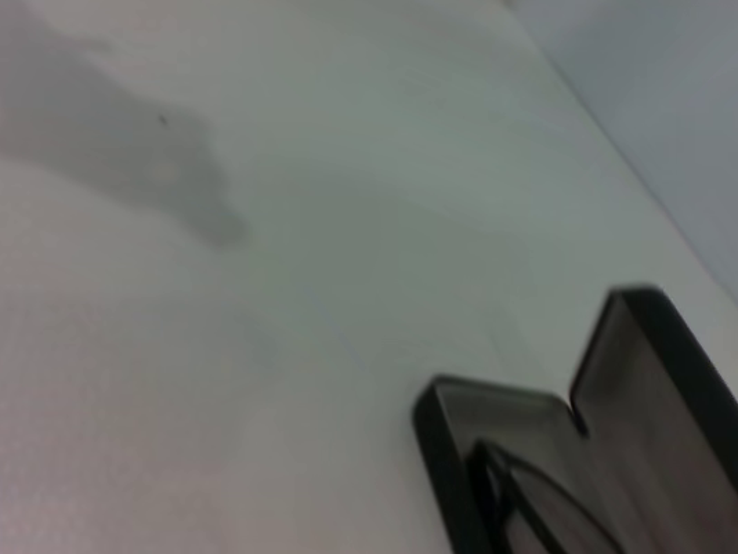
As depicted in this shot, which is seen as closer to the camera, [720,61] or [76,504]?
[76,504]

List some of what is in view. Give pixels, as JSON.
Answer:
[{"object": "open case", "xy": [653, 346]}, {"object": "glasses", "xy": [550, 525]}]

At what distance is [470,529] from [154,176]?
174 millimetres

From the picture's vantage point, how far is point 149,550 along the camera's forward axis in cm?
21.6

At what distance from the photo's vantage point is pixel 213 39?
423mm

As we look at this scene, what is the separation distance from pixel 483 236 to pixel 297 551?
8.81 inches

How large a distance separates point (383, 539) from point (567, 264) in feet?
0.786

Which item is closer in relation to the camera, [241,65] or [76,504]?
[76,504]

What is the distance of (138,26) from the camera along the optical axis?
1.293 ft

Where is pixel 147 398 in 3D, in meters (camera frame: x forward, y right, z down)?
(0.250, -0.065, 0.036)

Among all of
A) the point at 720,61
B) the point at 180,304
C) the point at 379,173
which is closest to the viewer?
the point at 180,304

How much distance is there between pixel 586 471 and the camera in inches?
11.86

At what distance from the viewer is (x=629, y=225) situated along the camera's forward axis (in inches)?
21.26

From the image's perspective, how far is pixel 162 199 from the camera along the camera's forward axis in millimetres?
316

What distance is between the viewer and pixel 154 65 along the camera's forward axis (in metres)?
0.378

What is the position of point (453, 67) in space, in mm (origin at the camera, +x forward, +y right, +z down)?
(574, 59, -145)

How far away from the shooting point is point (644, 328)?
0.260 metres

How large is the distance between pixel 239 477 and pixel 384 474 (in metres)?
0.052
